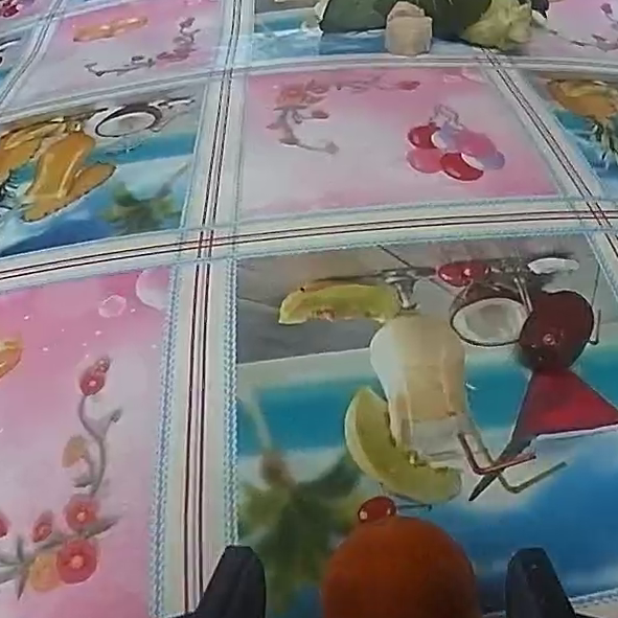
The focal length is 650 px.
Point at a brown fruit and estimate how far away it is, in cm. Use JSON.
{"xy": [401, 592], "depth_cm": 11.7}
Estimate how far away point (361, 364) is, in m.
0.184
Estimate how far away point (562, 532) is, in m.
0.153
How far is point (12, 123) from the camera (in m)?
0.281
